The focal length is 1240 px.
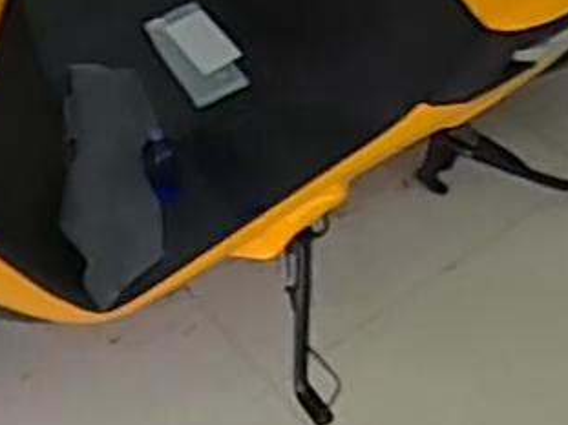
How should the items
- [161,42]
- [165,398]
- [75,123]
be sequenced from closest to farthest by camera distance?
[75,123]
[161,42]
[165,398]

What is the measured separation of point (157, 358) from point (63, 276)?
37.6 centimetres

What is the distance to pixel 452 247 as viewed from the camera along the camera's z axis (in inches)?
64.60

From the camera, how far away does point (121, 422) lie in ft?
4.97

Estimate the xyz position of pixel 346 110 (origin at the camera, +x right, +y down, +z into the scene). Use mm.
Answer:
(67, -111, 1354)

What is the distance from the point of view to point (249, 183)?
1331mm

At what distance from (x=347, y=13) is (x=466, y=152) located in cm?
42.5

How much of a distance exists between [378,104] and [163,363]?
0.43m

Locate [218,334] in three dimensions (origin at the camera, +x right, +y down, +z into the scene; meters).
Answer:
(-0.082, 0.151, 1.544)

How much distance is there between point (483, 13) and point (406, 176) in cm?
44.2

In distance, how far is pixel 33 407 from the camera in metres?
1.50

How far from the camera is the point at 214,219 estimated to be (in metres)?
1.31

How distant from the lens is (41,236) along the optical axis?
45.55 inches

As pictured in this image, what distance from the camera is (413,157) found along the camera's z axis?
1.70 meters

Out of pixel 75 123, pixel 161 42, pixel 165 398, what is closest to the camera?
pixel 75 123

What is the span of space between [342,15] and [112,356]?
1.693 ft

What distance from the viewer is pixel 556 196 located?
172.5 cm

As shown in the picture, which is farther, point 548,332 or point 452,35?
point 548,332

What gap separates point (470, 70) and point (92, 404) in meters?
0.61

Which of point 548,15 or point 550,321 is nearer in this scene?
point 548,15

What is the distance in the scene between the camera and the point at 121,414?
4.973 feet

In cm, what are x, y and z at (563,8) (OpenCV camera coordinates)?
(29.3, -21.5, 132.1)

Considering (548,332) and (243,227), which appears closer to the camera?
(243,227)
